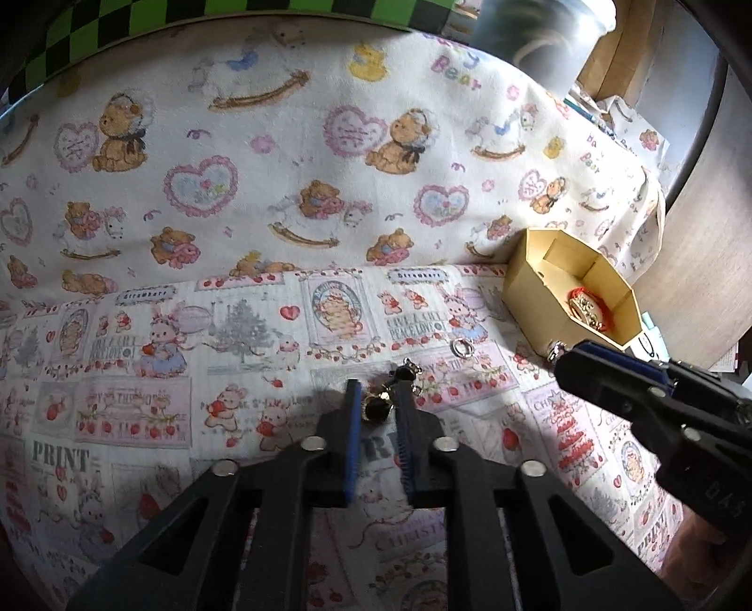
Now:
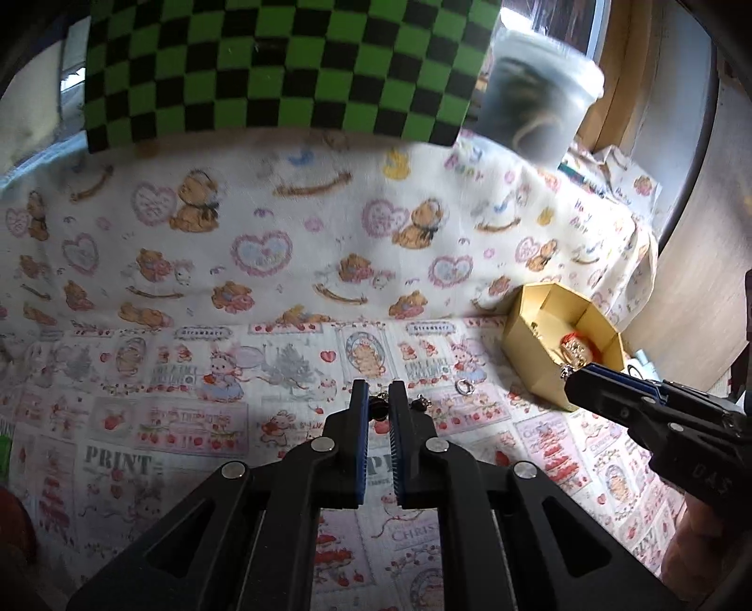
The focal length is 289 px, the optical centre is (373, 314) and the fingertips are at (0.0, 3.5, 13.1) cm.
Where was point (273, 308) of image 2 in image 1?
[223, 257]
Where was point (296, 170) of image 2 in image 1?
[237, 76]
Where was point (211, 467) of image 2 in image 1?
[149, 461]
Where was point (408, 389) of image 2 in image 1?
[392, 351]
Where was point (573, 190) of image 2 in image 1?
[584, 122]
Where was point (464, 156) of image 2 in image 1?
[456, 59]
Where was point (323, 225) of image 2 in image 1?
[275, 144]
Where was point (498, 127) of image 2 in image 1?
[495, 44]
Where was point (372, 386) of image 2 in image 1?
[346, 349]
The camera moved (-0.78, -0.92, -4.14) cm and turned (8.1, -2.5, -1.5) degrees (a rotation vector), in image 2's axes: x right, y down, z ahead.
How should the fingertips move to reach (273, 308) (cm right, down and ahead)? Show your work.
Same point in image 1: (223, 257)
Lens distortion: too large to triangulate
Depth ~ 19.5 cm
Right of the camera ~ -7.1 cm
Down from the camera ~ -0.4 cm
From the fingertips = (right, down, depth) - fingertips = (-7.1, -0.4, 19.5) - (0.0, 3.5, 13.1) = (-7.1, -3.9, 6.4) cm
Between the fingers? no
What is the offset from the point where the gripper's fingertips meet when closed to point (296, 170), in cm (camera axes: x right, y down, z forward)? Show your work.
Same point in image 1: (237, 76)
Lens distortion: too large to triangulate
Depth ~ 12.7 cm
Right of the camera ~ -3.8 cm
Down from the camera ~ -7.1 cm
From the fingertips = (right, down, depth) - fingertips = (-3.8, -7.1, 12.7) - (0.0, 3.5, 13.1) = (-3.8, -10.6, -0.4) cm
Between the fingers? no
